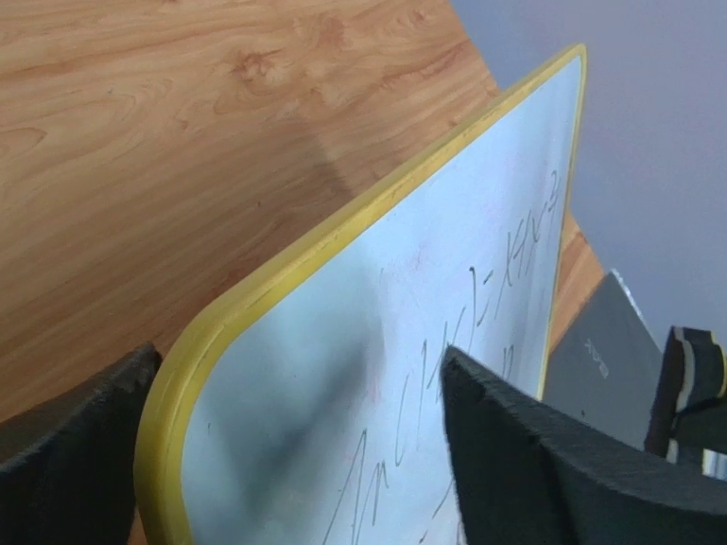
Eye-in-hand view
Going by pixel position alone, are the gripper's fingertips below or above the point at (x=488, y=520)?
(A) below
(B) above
B
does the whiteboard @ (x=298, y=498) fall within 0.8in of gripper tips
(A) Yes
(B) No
B
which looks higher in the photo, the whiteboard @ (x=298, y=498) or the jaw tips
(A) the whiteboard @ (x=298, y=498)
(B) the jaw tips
B
